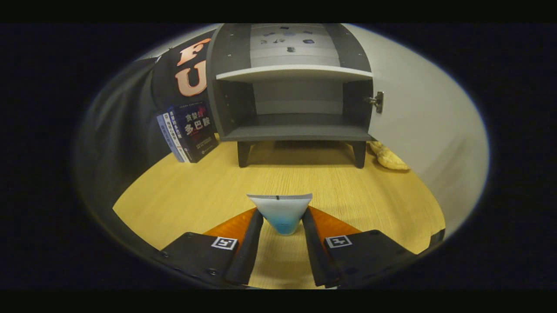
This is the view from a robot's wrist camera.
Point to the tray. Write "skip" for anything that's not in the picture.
skip

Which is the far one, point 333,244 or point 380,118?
point 380,118

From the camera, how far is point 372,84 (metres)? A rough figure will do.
0.21 m

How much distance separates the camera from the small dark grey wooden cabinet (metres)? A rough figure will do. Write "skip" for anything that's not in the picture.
0.41 m

